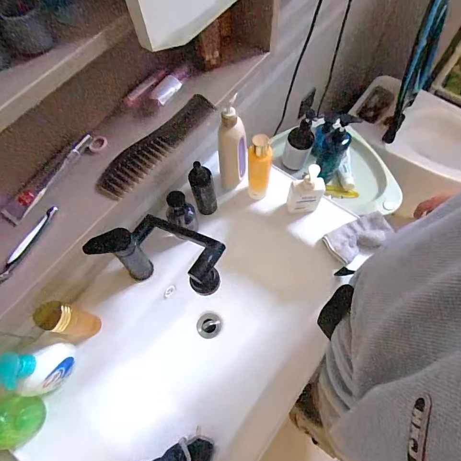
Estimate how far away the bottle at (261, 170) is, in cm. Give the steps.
Opposite edges: (260, 133), (260, 199)
Real span ≈ 14.0 cm
Apparent span = 199 - 133 = 66 px
Focal length ≈ 320 px
Depth = focal length * real span / apparent span = 320 * 14.0 / 66 = 67.9 cm
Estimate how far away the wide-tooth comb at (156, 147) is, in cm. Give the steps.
Opposite edges: (102, 193), (204, 97)
Real span ≈ 18.8 cm
Apparent span = sqrt((204 - 102)^2 + (193 - 97)^2) = 140 px
Depth = focal length * real span / apparent span = 320 * 18.8 / 140 = 43.0 cm
